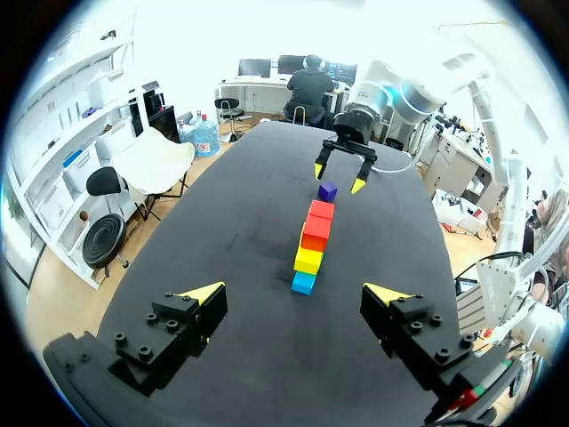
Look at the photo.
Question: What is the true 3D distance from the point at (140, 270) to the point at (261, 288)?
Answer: It comes to 24.7 cm.

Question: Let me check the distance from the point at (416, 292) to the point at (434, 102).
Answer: They're about 39.2 cm apart.

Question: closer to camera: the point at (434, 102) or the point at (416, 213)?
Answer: The nearer one is the point at (434, 102).

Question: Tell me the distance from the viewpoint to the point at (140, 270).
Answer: Approximately 26.1 cm.

